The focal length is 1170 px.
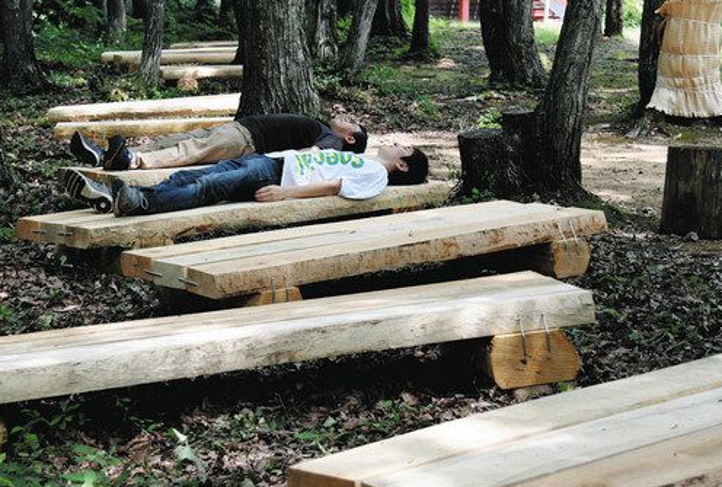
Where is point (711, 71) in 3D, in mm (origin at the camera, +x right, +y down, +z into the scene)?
(4485, -2200, 14991)

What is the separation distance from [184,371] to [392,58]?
16959mm

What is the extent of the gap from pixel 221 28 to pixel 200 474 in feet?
68.4

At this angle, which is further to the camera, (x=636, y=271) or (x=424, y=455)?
(x=636, y=271)

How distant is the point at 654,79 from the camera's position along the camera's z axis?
15126mm

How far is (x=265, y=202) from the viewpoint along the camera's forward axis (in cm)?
797

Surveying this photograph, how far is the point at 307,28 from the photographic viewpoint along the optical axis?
1793 cm

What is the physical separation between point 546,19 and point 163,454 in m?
27.7

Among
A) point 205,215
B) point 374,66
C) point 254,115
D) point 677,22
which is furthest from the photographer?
point 374,66

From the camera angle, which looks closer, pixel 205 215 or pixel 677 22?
pixel 205 215

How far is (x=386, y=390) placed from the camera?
241 inches

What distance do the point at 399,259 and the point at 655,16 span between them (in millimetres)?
9373

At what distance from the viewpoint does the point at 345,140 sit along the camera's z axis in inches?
357

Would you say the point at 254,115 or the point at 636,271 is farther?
the point at 254,115

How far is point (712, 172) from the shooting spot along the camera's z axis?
31.0 ft

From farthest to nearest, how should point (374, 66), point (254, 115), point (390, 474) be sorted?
point (374, 66) → point (254, 115) → point (390, 474)

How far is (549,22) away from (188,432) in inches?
1073

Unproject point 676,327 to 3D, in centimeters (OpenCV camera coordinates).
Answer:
(188, 50, 701)

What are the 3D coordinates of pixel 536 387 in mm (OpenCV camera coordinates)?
(900, 739, 6032)

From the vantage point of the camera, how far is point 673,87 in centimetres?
1499

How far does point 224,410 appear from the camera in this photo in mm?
5765

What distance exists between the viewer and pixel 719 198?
9421 mm

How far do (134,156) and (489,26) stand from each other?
10436 millimetres
